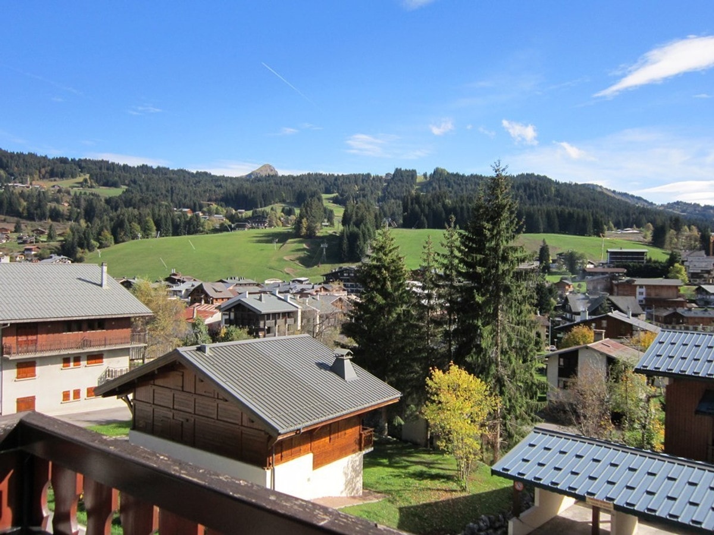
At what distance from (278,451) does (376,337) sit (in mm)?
14017

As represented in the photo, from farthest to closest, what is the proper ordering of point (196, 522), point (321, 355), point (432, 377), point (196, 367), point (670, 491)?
point (432, 377)
point (321, 355)
point (196, 367)
point (670, 491)
point (196, 522)

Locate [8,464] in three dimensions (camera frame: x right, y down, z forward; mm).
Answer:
(-1758, 995, 2559)

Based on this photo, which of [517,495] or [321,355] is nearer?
[517,495]

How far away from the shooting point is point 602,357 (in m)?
40.4

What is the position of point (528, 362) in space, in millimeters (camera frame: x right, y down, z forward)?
(9104, 5033, 26891)

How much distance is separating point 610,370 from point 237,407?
1181 inches

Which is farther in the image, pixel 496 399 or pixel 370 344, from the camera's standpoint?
pixel 370 344

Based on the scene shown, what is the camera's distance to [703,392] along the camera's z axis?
17.2 meters

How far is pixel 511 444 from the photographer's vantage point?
85.1 ft

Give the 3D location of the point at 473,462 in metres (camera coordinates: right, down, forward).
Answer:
(5.60, 9.40, 24.39)

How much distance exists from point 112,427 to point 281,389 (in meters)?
13.3

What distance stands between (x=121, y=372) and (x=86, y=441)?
1296 inches

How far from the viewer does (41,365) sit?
2855cm

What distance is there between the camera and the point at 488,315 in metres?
26.2

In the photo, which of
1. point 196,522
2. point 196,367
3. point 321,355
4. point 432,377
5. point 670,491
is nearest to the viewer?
point 196,522

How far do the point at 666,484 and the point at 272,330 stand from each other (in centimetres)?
4830

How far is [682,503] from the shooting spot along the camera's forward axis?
13.3m

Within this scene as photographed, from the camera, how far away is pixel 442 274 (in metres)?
29.2

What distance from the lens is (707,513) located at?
42.0 ft

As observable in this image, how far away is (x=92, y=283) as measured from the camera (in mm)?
32125

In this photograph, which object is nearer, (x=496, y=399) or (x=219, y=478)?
(x=219, y=478)

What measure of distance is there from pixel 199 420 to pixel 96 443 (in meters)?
16.4
